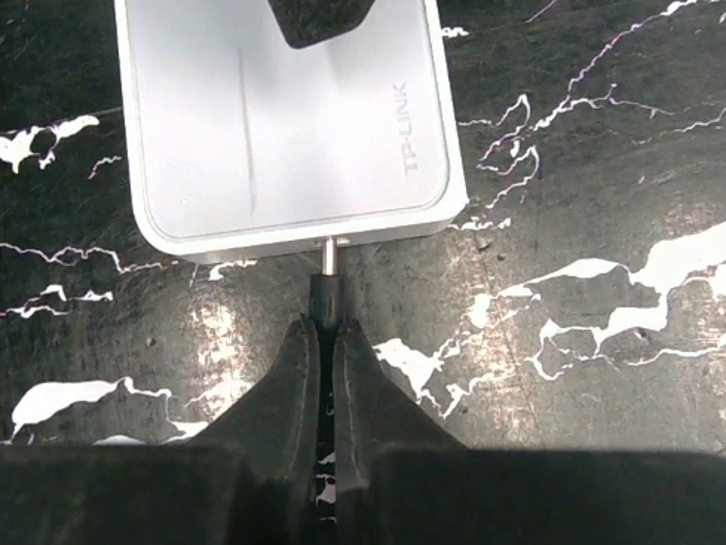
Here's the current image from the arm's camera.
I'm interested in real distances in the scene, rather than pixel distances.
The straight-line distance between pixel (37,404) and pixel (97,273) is 34 mm.
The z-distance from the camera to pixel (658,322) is 155 mm.
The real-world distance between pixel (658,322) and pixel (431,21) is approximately 88 mm.
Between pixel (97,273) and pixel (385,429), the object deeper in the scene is pixel (97,273).
